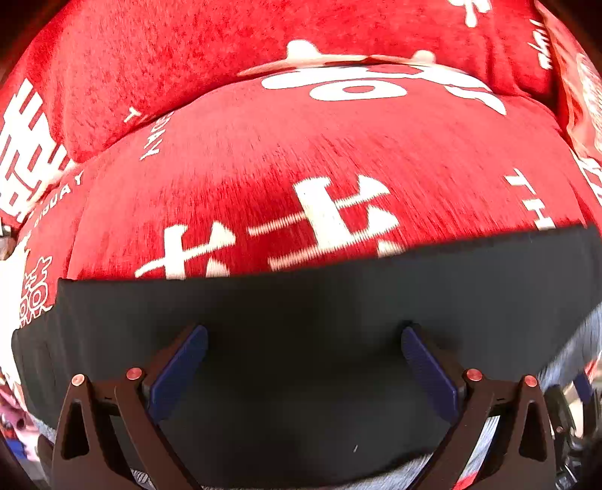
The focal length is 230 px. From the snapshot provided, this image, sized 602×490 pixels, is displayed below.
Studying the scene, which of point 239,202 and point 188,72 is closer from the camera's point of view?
point 239,202

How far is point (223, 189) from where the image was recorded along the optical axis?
0.167m

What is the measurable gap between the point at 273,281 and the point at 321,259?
32mm

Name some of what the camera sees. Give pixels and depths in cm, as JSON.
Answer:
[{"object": "pants", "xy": [301, 320], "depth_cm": 11.2}]

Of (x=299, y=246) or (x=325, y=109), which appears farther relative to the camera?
(x=325, y=109)

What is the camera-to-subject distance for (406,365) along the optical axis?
0.102 metres

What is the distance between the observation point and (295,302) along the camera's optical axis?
0.115m

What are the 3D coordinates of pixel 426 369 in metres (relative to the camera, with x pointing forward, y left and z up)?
(0.080, -0.052, -0.047)

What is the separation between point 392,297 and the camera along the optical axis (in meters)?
0.112

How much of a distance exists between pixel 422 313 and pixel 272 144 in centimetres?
17.0

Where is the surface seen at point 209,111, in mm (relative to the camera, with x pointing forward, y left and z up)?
(229, 114, 178)

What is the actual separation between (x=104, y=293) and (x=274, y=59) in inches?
12.62

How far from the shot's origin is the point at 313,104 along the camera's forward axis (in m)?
0.204

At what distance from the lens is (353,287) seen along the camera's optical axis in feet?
0.378

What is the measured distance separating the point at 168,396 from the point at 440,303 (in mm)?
134

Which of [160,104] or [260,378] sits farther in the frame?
[160,104]

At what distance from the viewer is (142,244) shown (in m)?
0.158

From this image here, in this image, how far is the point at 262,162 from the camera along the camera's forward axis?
173 mm
